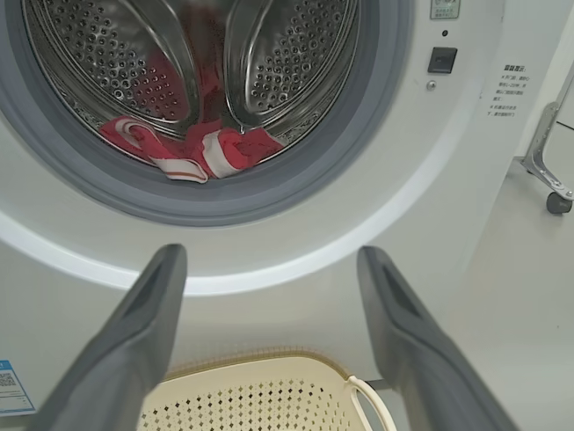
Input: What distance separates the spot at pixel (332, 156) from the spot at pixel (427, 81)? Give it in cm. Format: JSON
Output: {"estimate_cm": 9.9}
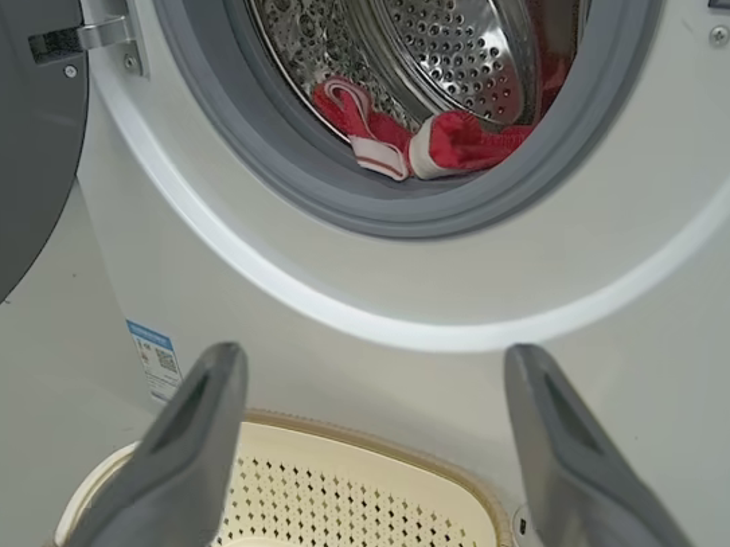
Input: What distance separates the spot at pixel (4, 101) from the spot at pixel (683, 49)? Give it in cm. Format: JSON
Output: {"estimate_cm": 38.1}
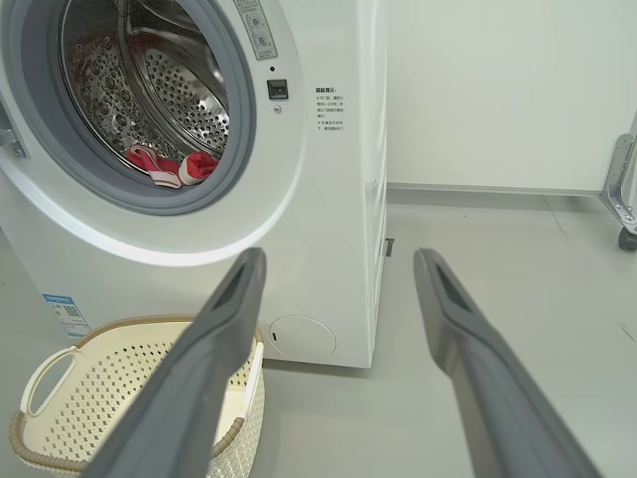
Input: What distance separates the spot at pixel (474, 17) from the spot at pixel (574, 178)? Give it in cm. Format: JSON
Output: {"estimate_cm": 46.6}
